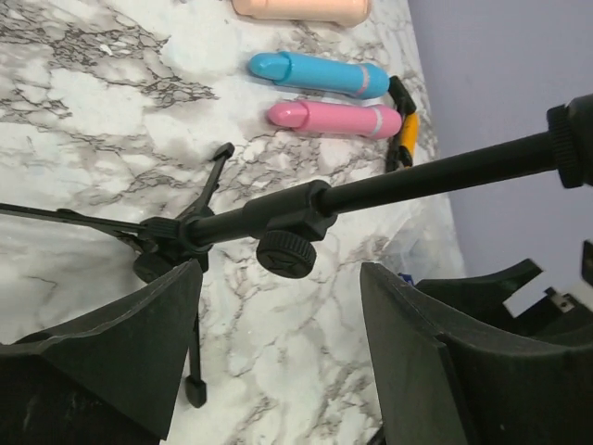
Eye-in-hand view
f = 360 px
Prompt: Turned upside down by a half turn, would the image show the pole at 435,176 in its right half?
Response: no

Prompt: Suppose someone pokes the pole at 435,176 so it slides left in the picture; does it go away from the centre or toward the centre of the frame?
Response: toward the centre

